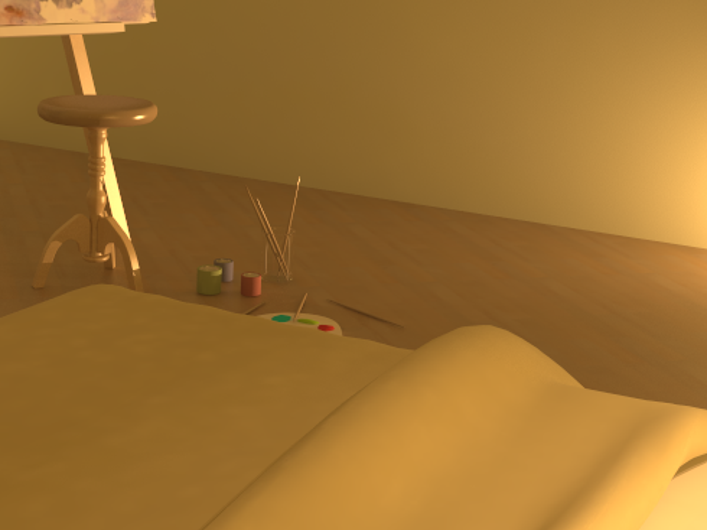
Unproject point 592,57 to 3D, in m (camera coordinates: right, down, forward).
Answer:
(0.88, -0.77, 4.72)

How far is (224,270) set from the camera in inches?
155

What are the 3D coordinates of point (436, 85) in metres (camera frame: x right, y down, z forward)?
(0.33, -0.71, 5.02)

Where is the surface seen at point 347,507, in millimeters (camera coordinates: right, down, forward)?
(-8, 271, 1470)

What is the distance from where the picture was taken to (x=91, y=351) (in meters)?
2.01

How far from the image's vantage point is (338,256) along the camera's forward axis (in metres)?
4.31

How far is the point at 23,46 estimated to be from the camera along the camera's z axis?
5899mm

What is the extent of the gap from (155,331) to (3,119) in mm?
4231

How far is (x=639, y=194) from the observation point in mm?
4757

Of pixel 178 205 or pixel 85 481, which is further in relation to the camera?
pixel 178 205

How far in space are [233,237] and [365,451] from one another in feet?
9.73

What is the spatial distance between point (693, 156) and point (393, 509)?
3399 mm

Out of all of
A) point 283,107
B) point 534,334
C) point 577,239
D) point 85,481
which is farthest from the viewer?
point 283,107

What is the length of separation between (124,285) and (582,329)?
1.35 m

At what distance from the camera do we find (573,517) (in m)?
1.42

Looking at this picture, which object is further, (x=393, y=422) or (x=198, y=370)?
(x=198, y=370)

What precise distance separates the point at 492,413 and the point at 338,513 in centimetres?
44

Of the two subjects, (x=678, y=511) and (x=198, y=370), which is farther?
(x=198, y=370)

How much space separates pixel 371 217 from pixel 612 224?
0.90m

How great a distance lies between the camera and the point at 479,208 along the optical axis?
5053 mm

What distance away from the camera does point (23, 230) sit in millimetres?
4418

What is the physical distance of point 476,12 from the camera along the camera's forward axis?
4878mm

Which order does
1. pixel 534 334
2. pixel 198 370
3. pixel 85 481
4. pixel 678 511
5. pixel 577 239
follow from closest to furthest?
1. pixel 85 481
2. pixel 678 511
3. pixel 198 370
4. pixel 534 334
5. pixel 577 239
